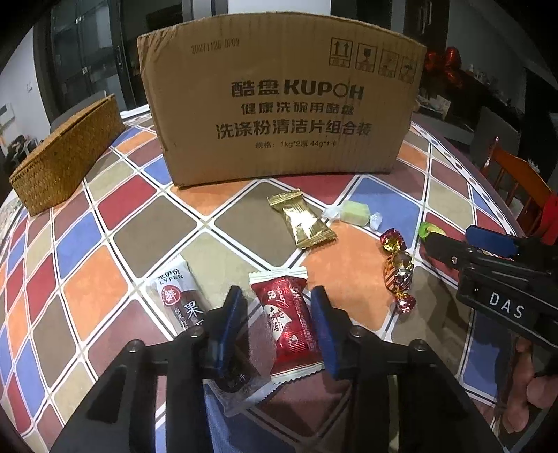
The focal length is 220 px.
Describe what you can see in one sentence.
Several small wrapped snacks and sweets lie on a colourful tiled surface in front of a large brown box, with black gripper fingers at the bottom and a hand and a black device on the right.

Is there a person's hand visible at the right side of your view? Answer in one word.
Yes

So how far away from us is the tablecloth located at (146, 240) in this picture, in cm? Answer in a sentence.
It's about 15.6 cm away.

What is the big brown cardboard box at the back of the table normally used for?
It is normally used for packing, storing or shipping goods.

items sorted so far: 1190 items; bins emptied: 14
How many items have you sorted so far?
I have sorted 1190 items so far.

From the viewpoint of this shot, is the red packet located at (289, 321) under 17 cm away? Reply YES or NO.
YES

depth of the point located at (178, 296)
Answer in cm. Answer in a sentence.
I'd say 11.1 cm.

